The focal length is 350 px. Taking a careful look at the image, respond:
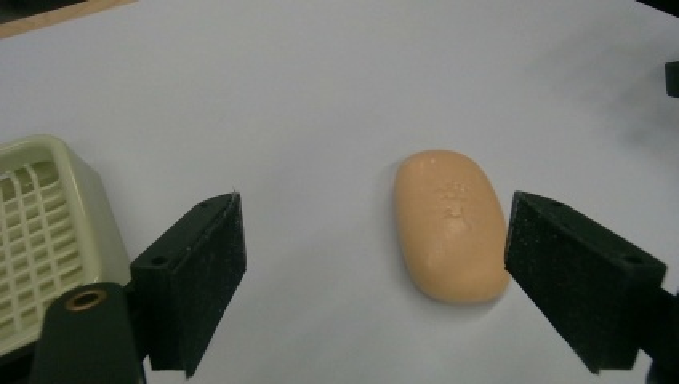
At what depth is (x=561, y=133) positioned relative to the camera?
245 mm

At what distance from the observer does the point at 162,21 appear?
0.316 metres

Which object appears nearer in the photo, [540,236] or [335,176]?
[540,236]

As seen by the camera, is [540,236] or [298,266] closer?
[540,236]

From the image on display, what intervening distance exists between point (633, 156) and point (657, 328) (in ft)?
0.752

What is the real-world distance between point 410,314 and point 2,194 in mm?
230

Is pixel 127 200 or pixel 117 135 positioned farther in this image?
pixel 117 135

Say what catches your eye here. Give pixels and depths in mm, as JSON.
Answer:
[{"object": "soap", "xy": [452, 223], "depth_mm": 174}]

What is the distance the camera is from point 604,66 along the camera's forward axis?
0.289 m

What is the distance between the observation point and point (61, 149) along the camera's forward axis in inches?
7.45

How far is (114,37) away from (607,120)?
40.5 cm

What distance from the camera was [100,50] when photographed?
11.41 inches

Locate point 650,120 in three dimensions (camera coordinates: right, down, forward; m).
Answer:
(0.229, -0.053, 0.254)

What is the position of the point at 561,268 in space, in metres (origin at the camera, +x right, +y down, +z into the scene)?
(0.049, 0.017, 0.077)

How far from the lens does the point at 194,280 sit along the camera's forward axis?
0.233 feet

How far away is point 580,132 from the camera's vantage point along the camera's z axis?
0.809 feet

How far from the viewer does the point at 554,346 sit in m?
0.166
